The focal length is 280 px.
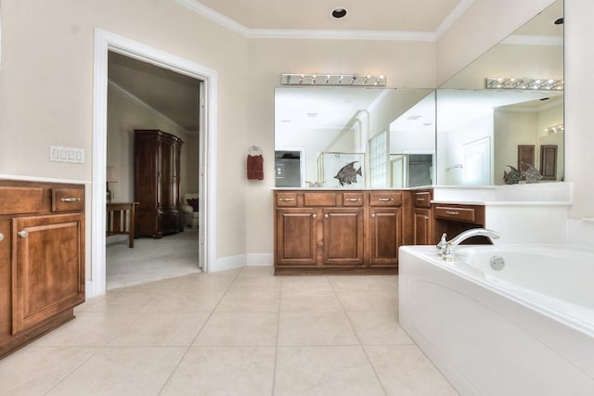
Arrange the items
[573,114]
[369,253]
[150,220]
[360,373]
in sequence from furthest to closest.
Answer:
[150,220], [369,253], [573,114], [360,373]

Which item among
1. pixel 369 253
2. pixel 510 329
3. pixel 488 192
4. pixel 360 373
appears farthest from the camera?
pixel 369 253

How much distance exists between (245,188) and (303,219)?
87 centimetres

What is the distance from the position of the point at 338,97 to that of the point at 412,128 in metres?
0.97

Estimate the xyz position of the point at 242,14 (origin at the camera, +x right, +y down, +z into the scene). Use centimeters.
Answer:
(-59, -201, 305)

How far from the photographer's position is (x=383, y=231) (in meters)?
2.96

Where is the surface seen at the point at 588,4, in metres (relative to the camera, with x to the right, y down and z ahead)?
(1.76, -1.17, 1.68)

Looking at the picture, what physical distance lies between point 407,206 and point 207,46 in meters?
2.76

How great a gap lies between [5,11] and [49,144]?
850mm

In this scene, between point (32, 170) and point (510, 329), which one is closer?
point (510, 329)

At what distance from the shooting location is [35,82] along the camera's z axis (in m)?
1.94

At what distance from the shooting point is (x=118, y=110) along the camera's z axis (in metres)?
5.04

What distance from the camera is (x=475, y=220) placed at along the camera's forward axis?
192 cm

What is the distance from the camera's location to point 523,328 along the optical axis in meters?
0.84

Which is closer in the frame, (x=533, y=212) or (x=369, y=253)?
(x=533, y=212)

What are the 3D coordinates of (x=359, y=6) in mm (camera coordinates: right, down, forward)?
(653, -1992, 2902)

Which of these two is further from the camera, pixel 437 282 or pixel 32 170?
pixel 32 170

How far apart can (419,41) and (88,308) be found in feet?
14.1

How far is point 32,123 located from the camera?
6.33ft

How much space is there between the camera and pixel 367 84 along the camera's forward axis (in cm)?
337

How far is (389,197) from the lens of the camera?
9.74ft

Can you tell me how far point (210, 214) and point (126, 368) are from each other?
1.83 meters

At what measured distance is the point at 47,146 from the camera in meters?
2.01
